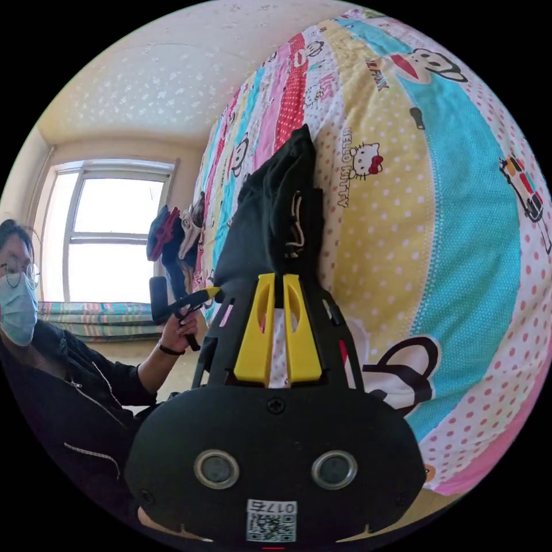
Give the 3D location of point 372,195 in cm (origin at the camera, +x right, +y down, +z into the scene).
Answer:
(10.4, -9.3, 14.2)

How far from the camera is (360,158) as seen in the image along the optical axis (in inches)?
5.73

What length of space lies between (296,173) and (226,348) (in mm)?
207

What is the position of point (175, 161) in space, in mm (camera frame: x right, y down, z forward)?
(-1056, -1249, 1215)

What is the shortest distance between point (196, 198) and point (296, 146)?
3.759 ft

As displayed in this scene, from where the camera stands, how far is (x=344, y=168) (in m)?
0.16

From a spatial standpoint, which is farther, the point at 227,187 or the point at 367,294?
the point at 227,187

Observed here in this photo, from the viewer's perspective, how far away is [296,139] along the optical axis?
19.0 cm

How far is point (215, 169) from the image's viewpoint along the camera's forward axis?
2.215ft

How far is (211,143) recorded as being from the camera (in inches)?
36.44

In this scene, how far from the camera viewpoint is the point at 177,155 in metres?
1.21

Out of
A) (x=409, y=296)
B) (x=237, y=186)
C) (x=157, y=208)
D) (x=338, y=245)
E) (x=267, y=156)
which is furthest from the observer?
(x=157, y=208)

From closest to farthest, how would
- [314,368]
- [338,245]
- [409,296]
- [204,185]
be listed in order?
[314,368] < [409,296] < [338,245] < [204,185]

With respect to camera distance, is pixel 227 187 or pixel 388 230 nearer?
pixel 388 230

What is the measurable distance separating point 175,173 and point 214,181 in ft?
3.77

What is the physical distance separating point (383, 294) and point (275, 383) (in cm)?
22.0

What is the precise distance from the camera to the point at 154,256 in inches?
29.13

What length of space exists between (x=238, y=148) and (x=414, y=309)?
657 millimetres

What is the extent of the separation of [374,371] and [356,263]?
11.7 cm

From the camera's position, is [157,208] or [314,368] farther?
[157,208]

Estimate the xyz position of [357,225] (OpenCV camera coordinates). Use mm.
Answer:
(89, -61, 160)

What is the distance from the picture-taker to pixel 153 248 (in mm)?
711

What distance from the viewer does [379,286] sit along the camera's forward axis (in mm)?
138
